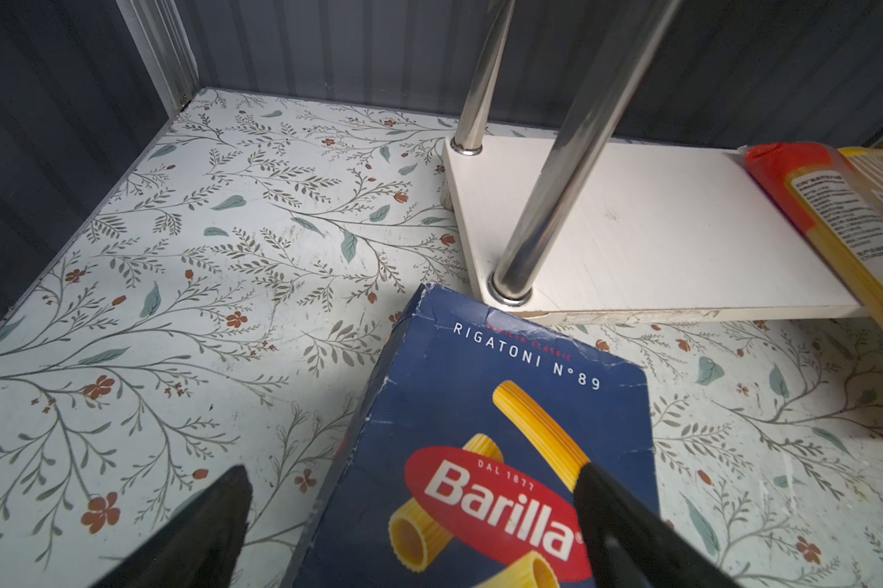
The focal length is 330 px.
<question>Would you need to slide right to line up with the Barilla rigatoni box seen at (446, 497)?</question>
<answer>Yes.</answer>
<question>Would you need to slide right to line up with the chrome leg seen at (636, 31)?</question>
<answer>Yes.</answer>
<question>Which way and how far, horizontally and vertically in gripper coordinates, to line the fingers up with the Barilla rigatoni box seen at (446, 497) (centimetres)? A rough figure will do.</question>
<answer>right: 2, then down: 5</answer>
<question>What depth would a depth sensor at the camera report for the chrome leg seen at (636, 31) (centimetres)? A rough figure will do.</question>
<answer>11</answer>
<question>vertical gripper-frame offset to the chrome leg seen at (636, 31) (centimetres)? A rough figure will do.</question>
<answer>up: 11</answer>
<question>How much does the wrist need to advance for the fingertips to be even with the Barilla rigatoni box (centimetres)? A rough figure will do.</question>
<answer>3</answer>
